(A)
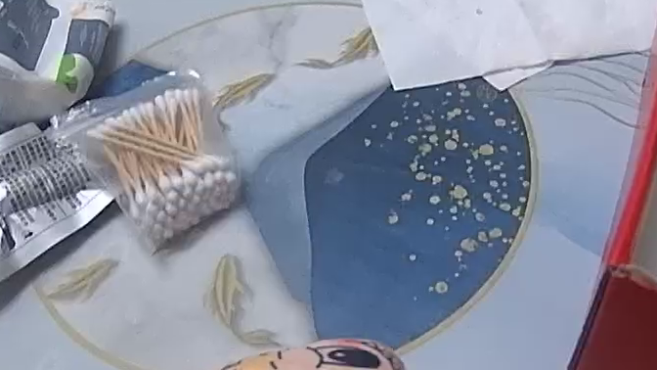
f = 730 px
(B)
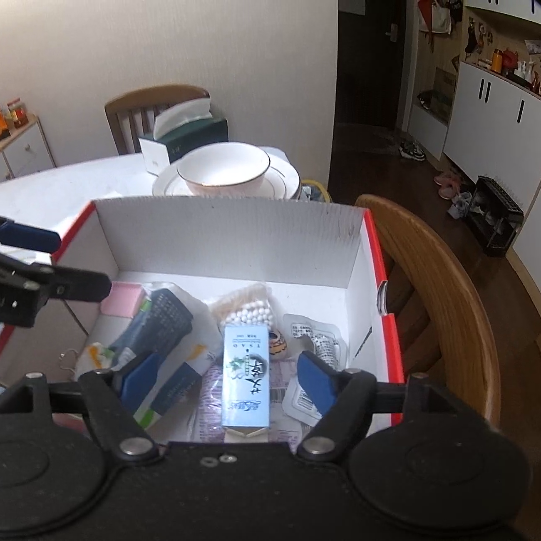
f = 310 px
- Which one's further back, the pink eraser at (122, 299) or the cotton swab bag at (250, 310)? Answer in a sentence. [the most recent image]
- Looking at the pink eraser at (122, 299) and the cotton swab bag at (250, 310), the one further back is the pink eraser.
